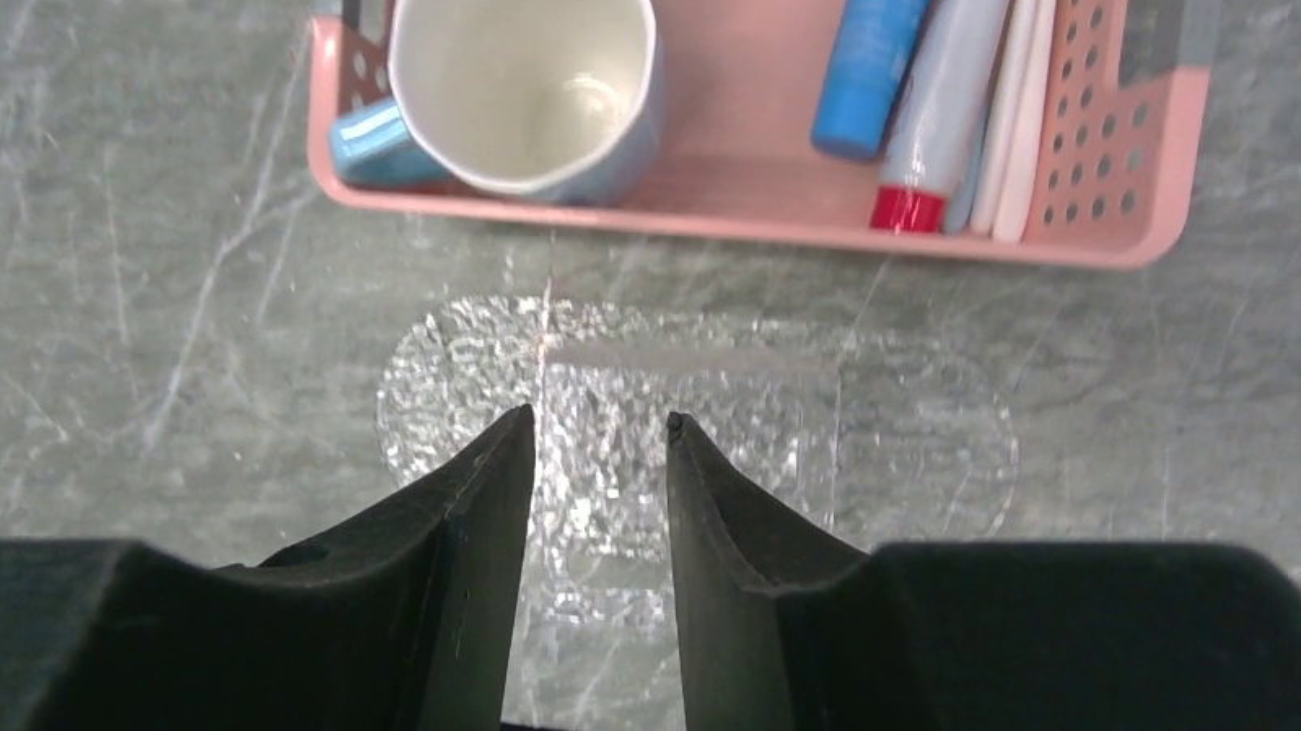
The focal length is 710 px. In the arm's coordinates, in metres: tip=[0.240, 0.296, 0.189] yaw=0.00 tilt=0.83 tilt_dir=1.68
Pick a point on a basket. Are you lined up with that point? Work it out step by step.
Basket: at (741, 184)
Spot straight below the gripper: (662, 359)
Gap right in the image ≈ 0.036 m
Gap up in the image ≈ 0.080 m
Image right, in the arm's axes = (cos(yaw), sin(yaw)) = (cos(0.00), sin(0.00)) = (1.000, 0.000)
Image up, in the arm's axes = (-sin(yaw), cos(yaw)) = (0.000, 1.000)
Move = gap right · image right + gap up · image up = 0.036 · (1.000, 0.000) + 0.080 · (0.000, 1.000) = (0.036, 0.080) m
Target = tip + move = (0.240, 0.296) + (0.036, 0.080) = (0.276, 0.376) m
Length of the move = √(0.036² + 0.080²) = 0.088 m
Lined up (within 0.02 m)? 0.088 ≥ 0.02, so no
